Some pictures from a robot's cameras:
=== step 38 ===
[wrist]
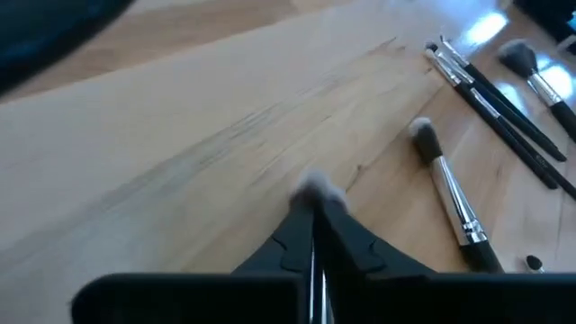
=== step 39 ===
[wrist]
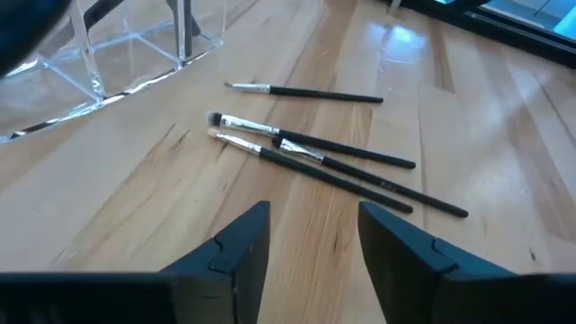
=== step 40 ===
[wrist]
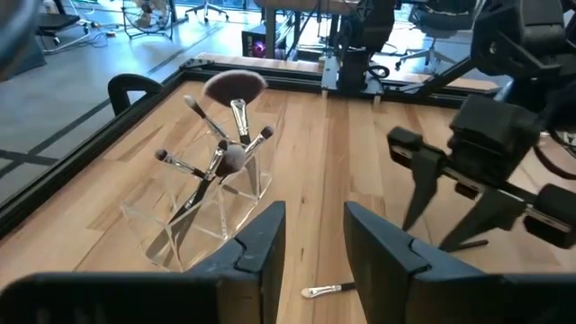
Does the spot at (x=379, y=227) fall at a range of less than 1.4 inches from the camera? No.
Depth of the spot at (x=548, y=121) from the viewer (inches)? 9.7 inches.
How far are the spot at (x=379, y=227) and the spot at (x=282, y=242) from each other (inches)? 1.1 inches.
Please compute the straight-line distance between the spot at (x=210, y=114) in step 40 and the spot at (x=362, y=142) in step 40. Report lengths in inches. 10.7 inches.
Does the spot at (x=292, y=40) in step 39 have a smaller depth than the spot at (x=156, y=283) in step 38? No.
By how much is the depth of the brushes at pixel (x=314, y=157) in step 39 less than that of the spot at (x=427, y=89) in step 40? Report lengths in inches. 15.0 inches.
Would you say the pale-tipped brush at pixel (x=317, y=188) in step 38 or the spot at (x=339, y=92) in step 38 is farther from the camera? The spot at (x=339, y=92) in step 38.
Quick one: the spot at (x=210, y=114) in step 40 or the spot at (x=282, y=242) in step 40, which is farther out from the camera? The spot at (x=210, y=114) in step 40.
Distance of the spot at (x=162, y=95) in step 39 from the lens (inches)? 8.1 inches.
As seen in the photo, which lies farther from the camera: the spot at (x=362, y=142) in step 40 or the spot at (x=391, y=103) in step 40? The spot at (x=391, y=103) in step 40.
